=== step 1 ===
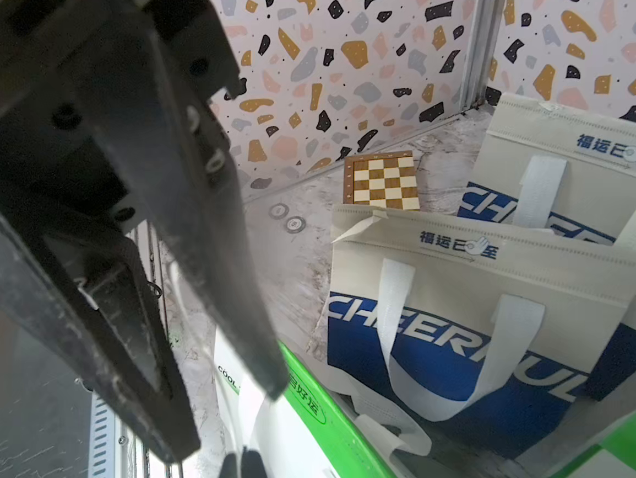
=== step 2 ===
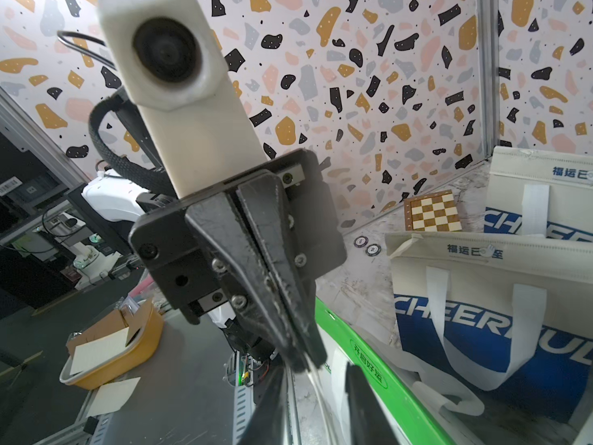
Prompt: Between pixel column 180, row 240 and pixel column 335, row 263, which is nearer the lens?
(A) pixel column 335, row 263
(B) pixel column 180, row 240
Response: B

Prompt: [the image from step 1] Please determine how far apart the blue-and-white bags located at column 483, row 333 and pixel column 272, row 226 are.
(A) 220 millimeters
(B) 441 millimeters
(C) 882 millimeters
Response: B

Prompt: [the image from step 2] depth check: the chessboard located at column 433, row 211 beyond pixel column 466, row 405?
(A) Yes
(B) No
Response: A

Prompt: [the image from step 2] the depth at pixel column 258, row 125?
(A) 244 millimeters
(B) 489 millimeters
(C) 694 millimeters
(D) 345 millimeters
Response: C

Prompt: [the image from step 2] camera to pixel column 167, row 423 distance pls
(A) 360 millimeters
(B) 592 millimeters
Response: B

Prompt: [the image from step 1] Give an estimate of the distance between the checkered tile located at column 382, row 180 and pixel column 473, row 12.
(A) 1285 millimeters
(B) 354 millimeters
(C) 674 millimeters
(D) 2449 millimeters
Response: B

